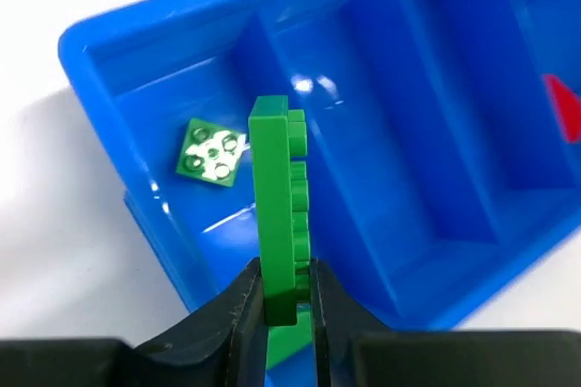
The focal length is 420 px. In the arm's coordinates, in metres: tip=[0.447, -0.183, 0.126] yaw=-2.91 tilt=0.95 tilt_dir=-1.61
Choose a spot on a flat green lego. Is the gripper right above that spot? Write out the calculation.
Flat green lego: at (280, 216)
Spot straight below the gripper: (290, 268)
Offset right in the picture ~ -0.015 m
Offset up in the picture ~ 0.017 m
Picture right, in the arm's axes = (cos(yaw), sin(yaw)) = (cos(-2.91), sin(-2.91)) = (-0.973, -0.230)
Picture up, in the arm's axes = (-sin(yaw), cos(yaw)) = (0.230, -0.973)
Move = offset right * picture right + offset up * picture up = -0.015 * (-0.973, -0.230) + 0.017 * (0.230, -0.973) = (0.019, -0.013) m
Target = tip + move = (0.447, -0.183) + (0.019, -0.013) = (0.466, -0.196) m
Length of the move = sqrt(0.019**2 + (-0.013)**2) = 0.023 m
Lined up (within 0.02 m)? 0.023 >= 0.02, so no
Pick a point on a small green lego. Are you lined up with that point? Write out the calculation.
Small green lego: at (211, 152)
Spot straight below the gripper: (290, 268)
Offset right in the picture ~ -0.015 m
Offset up in the picture ~ 0.058 m
Picture right, in the arm's axes = (cos(yaw), sin(yaw)) = (cos(-2.91), sin(-2.91)) = (-0.973, -0.230)
Picture up, in the arm's axes = (-sin(yaw), cos(yaw)) = (0.230, -0.973)
Move = offset right * picture right + offset up * picture up = -0.015 * (-0.973, -0.230) + 0.058 * (0.230, -0.973) = (0.028, -0.053) m
Target = tip + move = (0.447, -0.183) + (0.028, -0.053) = (0.475, -0.236) m
Length of the move = sqrt(0.028**2 + (-0.053)**2) = 0.060 m
Lined up (within 0.02 m)? 0.060 >= 0.02, so no
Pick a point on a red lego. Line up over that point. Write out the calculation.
Red lego: at (567, 110)
Spot straight below the gripper: (290, 268)
Offset right in the picture ~ 0.246 m
Offset up in the picture ~ 0.102 m
Picture right, in the arm's axes = (cos(yaw), sin(yaw)) = (cos(-2.91), sin(-2.91)) = (-0.973, -0.230)
Picture up, in the arm's axes = (-sin(yaw), cos(yaw)) = (0.230, -0.973)
Move = offset right * picture right + offset up * picture up = 0.246 * (-0.973, -0.230) + 0.102 * (0.230, -0.973) = (-0.216, -0.156) m
Target = tip + move = (0.447, -0.183) + (-0.216, -0.156) = (0.231, -0.339) m
Length of the move = sqrt((-0.216)**2 + (-0.156)**2) = 0.266 m
Already lined up (within 0.02 m)? 0.266 >= 0.02, so no
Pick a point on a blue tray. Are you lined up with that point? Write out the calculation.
Blue tray: at (124, 34)
Spot straight below the gripper: (290, 268)
Offset right in the picture ~ -0.057 m
Offset up in the picture ~ 0.089 m
Picture right, in the arm's axes = (cos(yaw), sin(yaw)) = (cos(-2.91), sin(-2.91)) = (-0.973, -0.230)
Picture up, in the arm's axes = (-sin(yaw), cos(yaw)) = (0.230, -0.973)
Move = offset right * picture right + offset up * picture up = -0.057 * (-0.973, -0.230) + 0.089 * (0.230, -0.973) = (0.076, -0.073) m
Target = tip + move = (0.447, -0.183) + (0.076, -0.073) = (0.523, -0.256) m
Length of the move = sqrt(0.076**2 + (-0.073)**2) = 0.105 m
Lined up (within 0.02 m)? 0.105 >= 0.02, so no
